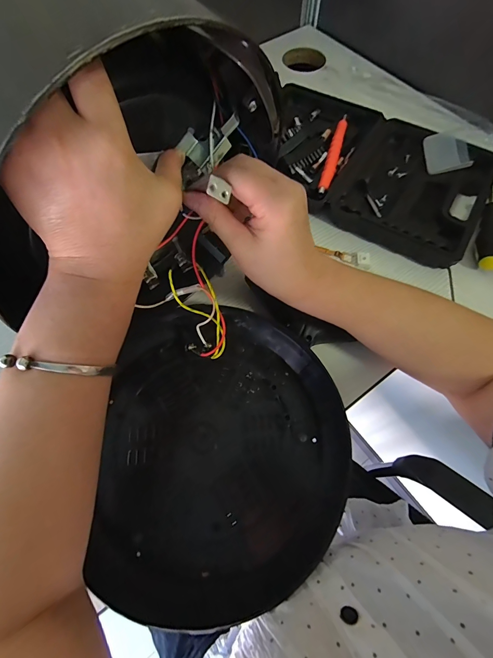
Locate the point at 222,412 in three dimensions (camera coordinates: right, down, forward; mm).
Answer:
(-23, 82, 314)

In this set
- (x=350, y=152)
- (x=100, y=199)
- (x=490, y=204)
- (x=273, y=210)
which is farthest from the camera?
(x=350, y=152)

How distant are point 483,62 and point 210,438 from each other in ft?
2.02

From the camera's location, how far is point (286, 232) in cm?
21.1

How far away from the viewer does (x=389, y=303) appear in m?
0.26

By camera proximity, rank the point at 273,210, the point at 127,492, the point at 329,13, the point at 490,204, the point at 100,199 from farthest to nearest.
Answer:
the point at 329,13 → the point at 490,204 → the point at 127,492 → the point at 273,210 → the point at 100,199

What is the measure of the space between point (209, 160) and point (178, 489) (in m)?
0.28

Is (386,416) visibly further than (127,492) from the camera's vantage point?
Yes

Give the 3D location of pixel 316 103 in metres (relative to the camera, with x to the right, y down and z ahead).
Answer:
(0.113, -0.360, 0.509)

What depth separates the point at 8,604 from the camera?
0.513 ft

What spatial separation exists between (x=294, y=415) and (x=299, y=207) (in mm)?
196

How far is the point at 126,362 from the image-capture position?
33.6 centimetres

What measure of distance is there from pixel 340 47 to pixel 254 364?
2.098 feet

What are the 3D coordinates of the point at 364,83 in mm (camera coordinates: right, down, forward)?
(201, -417, 539)

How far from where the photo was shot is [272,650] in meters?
0.20

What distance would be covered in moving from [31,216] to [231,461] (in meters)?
0.25

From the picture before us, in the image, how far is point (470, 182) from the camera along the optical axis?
420 millimetres

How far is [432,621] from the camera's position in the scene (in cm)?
18.6

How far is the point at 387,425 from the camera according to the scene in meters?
0.75

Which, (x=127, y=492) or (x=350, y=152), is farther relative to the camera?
(x=350, y=152)

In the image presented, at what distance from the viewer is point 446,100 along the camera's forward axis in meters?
0.51

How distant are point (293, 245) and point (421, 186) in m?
0.33

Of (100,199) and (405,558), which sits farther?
(405,558)
